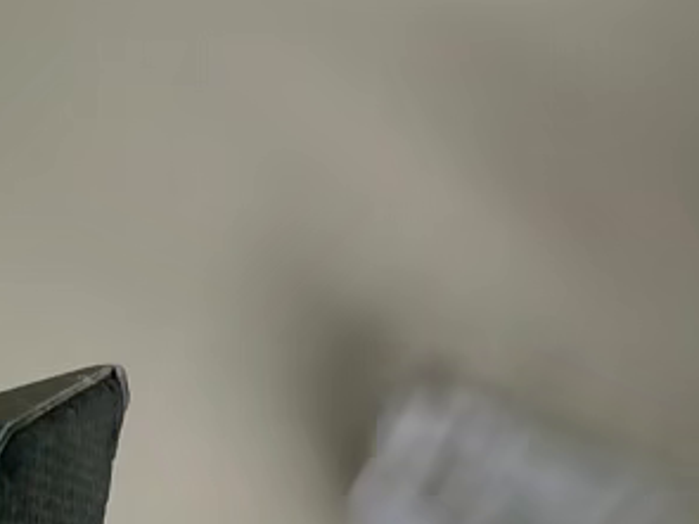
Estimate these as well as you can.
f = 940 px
Question: Is pixel [36, 458] or pixel [534, 446] the nearer one?
Answer: pixel [36, 458]

Question: How far is pixel [406, 356] from where the picture was taken (inches)?
Answer: ~5.9 in

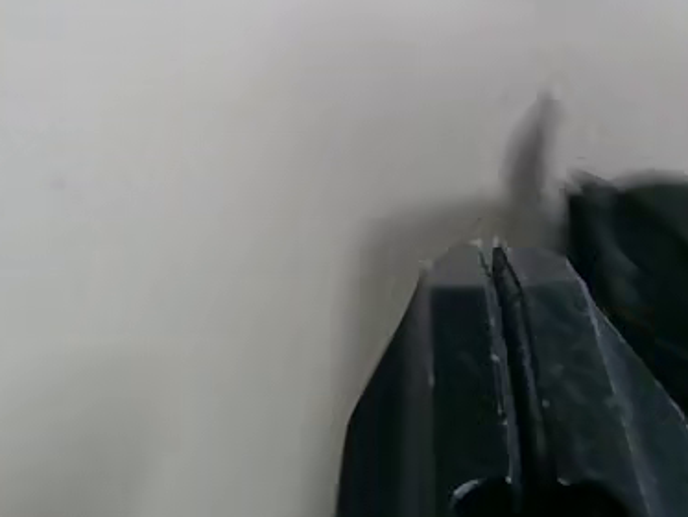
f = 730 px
Question: How far is pixel [498, 327] from where the picture was taken (inches)?
Answer: ~2.8 in

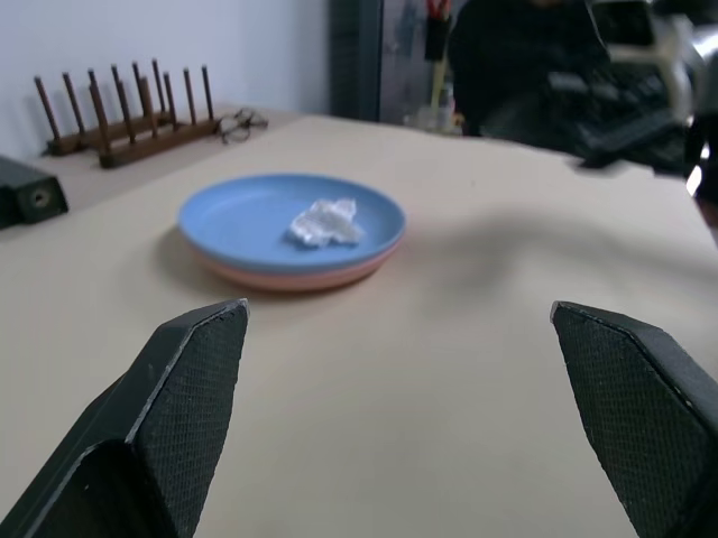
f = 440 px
Question: How far is pixel [47, 187] from where the picture was taken (inches)?
Answer: ~16.7 in

